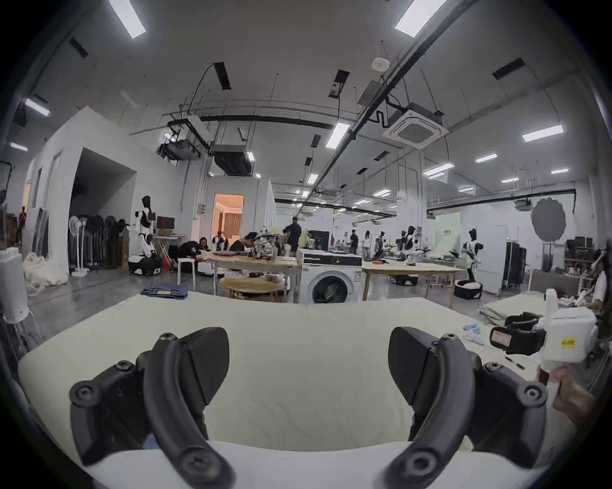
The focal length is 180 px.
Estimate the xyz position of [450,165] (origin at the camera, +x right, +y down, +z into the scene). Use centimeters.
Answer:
(404.9, -223.9, 370.2)

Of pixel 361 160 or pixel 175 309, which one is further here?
pixel 361 160

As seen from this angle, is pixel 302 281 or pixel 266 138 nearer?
pixel 302 281

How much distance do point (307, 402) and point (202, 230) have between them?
6763mm

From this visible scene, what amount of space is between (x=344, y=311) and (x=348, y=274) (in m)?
0.693

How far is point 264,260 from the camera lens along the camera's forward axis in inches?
67.64

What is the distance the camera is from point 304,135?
256.53 inches

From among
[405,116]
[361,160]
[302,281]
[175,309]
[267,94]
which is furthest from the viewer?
[361,160]

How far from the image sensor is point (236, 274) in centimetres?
213.0

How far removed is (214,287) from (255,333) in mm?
1344

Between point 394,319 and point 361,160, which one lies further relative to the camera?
point 361,160

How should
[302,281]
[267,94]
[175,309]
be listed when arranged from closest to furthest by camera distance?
[175,309] < [302,281] < [267,94]

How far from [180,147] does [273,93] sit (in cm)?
317.3

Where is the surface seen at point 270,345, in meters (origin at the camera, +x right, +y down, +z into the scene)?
(-0.136, 0.379, 0.605)

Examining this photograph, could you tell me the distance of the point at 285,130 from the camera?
6279 mm

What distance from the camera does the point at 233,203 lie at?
6.315 m

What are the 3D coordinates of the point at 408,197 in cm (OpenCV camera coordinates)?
(400.0, -186.2, 627.0)

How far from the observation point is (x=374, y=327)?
81.3cm

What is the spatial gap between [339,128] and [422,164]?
5.070m

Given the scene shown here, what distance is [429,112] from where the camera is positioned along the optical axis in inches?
88.81

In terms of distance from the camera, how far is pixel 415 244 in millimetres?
4104

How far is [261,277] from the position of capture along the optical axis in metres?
2.256

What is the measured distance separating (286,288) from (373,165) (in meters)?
8.734
